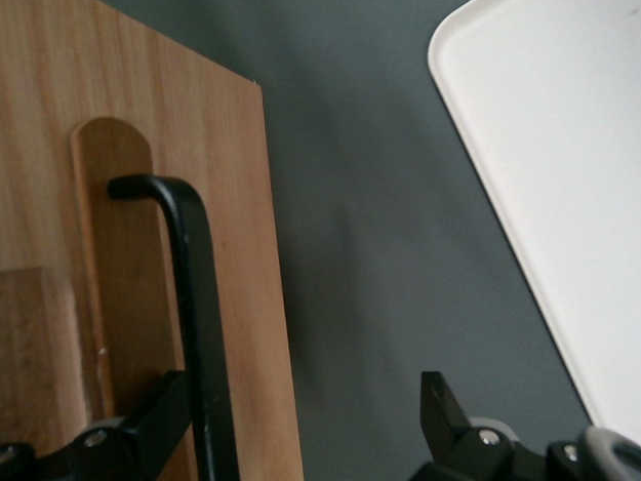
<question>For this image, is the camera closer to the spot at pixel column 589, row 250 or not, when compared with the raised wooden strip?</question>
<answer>No</answer>
